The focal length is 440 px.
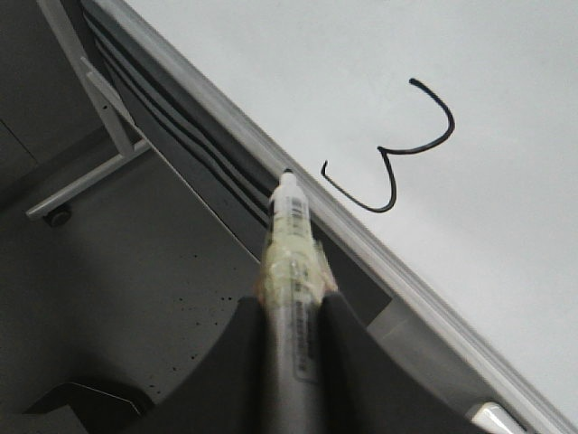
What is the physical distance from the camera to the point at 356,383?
74mm

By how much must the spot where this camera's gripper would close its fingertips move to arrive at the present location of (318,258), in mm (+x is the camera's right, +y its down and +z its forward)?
(7, -17, 16)

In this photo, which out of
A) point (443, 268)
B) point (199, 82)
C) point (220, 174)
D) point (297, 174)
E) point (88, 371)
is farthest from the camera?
point (88, 371)

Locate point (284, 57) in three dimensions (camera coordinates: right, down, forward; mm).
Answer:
(-6, -97, 289)

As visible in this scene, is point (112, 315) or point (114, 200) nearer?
point (112, 315)

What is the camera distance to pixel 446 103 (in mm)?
235

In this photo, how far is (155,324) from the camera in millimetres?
1070

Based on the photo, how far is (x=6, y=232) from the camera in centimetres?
115.4

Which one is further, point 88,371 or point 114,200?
point 114,200

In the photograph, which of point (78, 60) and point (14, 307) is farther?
point (14, 307)

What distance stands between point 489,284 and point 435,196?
5.6cm

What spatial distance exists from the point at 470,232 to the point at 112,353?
39.30 inches

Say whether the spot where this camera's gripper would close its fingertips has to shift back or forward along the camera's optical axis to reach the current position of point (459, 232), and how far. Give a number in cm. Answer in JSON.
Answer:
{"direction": "forward", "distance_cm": 13.1}

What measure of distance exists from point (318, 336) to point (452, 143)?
171mm

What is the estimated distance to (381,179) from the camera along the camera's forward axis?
0.882 feet

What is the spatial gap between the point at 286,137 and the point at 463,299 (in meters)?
0.15

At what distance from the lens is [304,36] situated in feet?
0.90

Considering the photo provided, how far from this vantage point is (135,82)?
0.57 metres

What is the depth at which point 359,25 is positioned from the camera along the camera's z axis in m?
0.25

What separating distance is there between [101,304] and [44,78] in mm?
531

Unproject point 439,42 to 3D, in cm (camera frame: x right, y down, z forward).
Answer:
(7.5, -8.5, 23.0)

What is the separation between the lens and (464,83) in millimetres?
227

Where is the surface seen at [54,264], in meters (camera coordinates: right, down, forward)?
(-0.600, 0.144, 1.124)

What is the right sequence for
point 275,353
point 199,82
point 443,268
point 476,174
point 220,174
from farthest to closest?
point 220,174 → point 199,82 → point 443,268 → point 476,174 → point 275,353

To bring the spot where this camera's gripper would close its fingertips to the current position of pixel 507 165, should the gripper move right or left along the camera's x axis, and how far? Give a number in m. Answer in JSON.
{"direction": "right", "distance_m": 0.107}

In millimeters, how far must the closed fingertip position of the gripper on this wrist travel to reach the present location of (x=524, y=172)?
162

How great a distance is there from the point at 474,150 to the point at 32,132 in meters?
1.06
